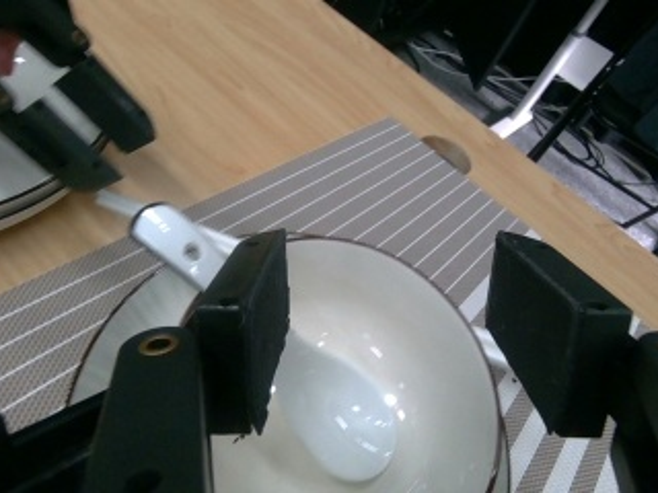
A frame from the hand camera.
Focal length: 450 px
Query: Next: the point at (x=301, y=424) or the point at (x=297, y=167), which is closer to the camera?
a: the point at (x=297, y=167) b: the point at (x=301, y=424)
Result: b
Query: What is the depth value of the point at (x=112, y=235)?
a: 152 mm b: 599 mm c: 240 mm d: 379 mm
Result: c
Query: Does the camera see the point at (x=40, y=239) from a shorter distance than the point at (x=626, y=35)?
a: No b: Yes
Result: b
Query: For this image, determine the depth of the point at (x=103, y=241).
a: 390 mm b: 642 mm c: 144 mm d: 237 mm
Result: d
Query: If you measured straight from the point at (x=301, y=424) to the point at (x=103, y=241) with a ruler, what would you get?
a: 141 mm b: 203 mm
Result: a
Query: What's the distance between the point at (x=626, y=35) and the point at (x=297, y=167)?
a: 1264 mm b: 1830 mm c: 2647 mm
Result: b
